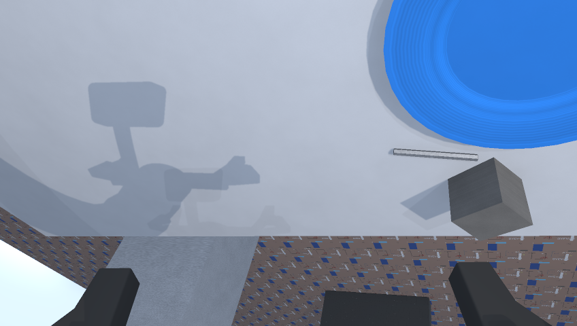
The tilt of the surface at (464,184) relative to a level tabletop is 90°.
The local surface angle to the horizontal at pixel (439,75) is 23°.
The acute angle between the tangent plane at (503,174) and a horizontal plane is 90°.
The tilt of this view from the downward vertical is 51°.
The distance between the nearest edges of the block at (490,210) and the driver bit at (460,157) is 0.9 centimeters.
